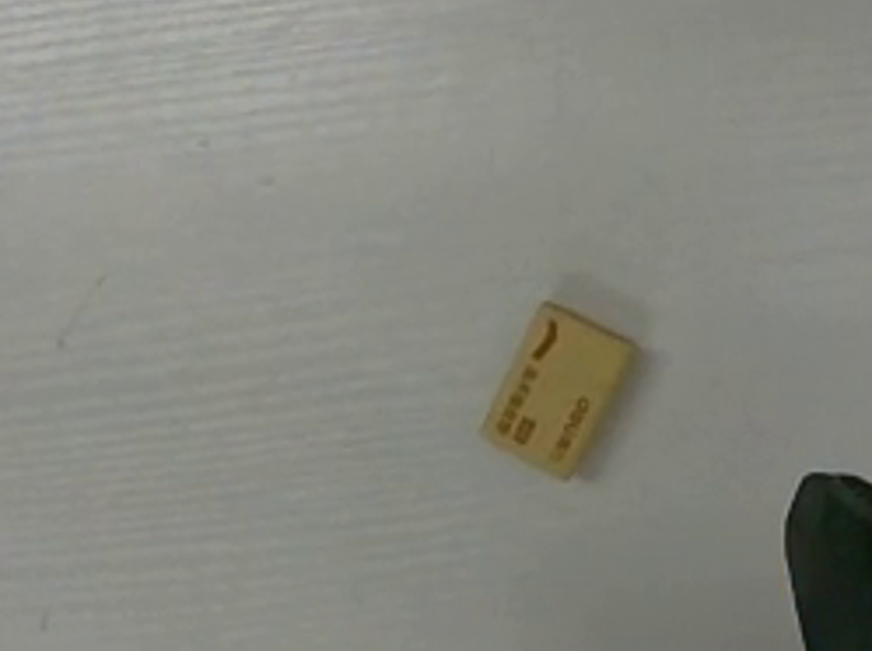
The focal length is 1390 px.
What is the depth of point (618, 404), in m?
0.299
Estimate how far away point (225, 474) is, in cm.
32.0
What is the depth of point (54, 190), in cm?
32.7
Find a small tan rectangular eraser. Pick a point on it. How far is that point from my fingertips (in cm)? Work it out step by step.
Where the fingertips would meet: pixel (373, 502), depth ~ 14.9 cm
Small tan rectangular eraser: pixel (569, 369), depth ~ 29.1 cm
Ahead = object depth - fingertip depth = 29.1 - 14.9 = 14.2 cm
Right of the fingertips ~ 4.1 cm
Down from the fingertips ~ -0.8 cm
Total distance = sqrt(ahead**2 + right**2 + down**2) = sqrt(14.2**2 + 4.1**2 + (-0.8)**2) = 14.8 cm
